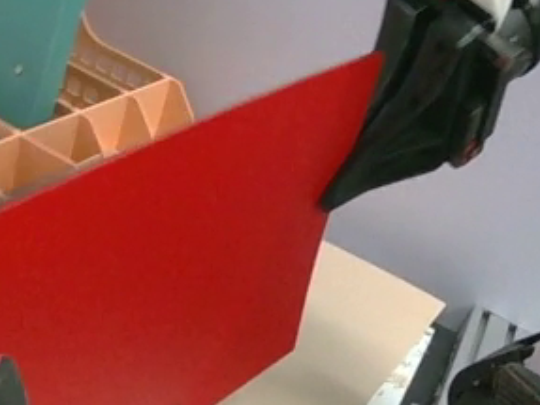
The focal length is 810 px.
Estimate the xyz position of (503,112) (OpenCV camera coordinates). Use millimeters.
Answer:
(224, -85, 789)

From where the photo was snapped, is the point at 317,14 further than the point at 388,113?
Yes

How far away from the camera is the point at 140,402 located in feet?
1.425

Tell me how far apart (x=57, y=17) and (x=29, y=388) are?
0.420 meters

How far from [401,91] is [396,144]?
0.111ft

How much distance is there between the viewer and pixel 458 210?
0.838m

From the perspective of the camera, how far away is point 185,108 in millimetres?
874

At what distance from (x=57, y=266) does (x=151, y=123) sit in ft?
1.836

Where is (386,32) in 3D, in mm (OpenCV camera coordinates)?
(60, -86, 426)

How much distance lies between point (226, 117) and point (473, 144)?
175mm

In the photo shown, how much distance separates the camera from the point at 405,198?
0.855 metres

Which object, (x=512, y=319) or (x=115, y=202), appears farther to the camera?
(x=512, y=319)

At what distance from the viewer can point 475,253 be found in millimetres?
846

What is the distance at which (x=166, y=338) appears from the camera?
416mm

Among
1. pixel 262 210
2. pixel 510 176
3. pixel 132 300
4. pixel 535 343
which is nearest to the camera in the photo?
pixel 132 300

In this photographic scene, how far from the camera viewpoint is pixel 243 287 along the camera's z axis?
0.448 m

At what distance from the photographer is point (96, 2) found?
2.966 ft

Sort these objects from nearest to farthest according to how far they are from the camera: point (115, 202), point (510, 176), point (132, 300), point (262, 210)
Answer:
point (115, 202), point (132, 300), point (262, 210), point (510, 176)

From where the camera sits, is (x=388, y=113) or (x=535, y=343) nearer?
(x=388, y=113)

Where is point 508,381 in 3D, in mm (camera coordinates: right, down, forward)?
(41, 31, 138)

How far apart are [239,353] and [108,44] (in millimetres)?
521

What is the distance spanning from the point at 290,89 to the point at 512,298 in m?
0.554

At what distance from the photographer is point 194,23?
2.857 feet
